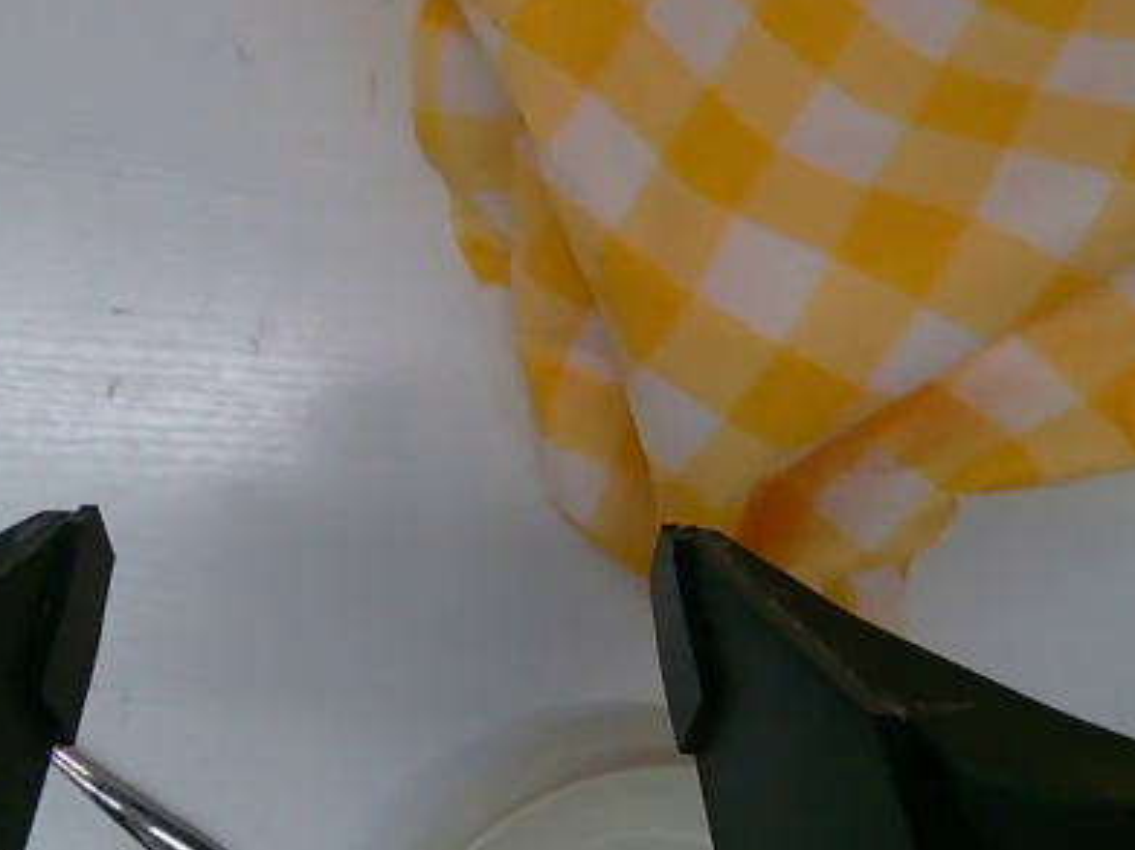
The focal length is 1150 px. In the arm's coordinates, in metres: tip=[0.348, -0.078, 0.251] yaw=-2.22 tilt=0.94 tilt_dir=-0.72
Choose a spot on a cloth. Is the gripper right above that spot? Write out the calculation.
Cloth: pixel (883, 91)
Spot straight below the gripper: (337, 507)
Error right in the picture: about 0.146 m
Error up in the picture: about 0.117 m
Picture right, in the arm's axes = (cos(yaw), sin(yaw)) = (cos(-2.22), sin(-2.22)) = (-0.605, -0.797)
Picture up, in the arm's axes = (-sin(yaw), cos(yaw)) = (0.797, -0.605)
Move = error right * picture right + error up * picture up = 0.146 * (-0.605, -0.797) + 0.117 * (0.797, -0.605) = (0.005, -0.187) m
New position = tip + move = (0.348, -0.078) + (0.005, -0.187) = (0.353, -0.265) m
Length of the move = sqrt(0.005^2 + (-0.187)^2) = 0.187 m
Lined up (within 0.02 m)? 0.187 >= 0.02, so no
